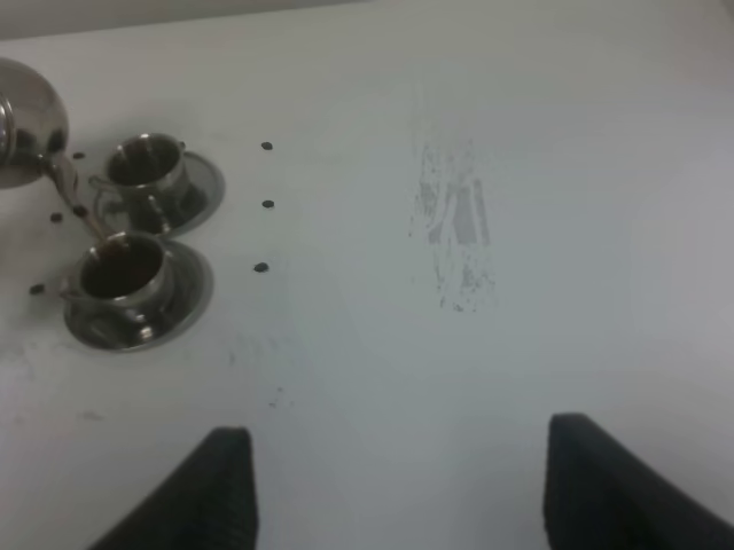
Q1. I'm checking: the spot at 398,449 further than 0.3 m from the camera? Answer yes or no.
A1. Yes.

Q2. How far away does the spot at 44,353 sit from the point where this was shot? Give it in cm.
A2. 45.6 cm.

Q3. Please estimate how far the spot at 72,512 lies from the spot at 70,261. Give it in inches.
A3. 17.7 in.

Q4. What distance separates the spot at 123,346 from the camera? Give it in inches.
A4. 17.4 in.

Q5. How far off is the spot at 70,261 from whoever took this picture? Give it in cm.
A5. 50.6 cm.

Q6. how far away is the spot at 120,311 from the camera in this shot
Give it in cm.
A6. 43.4 cm.

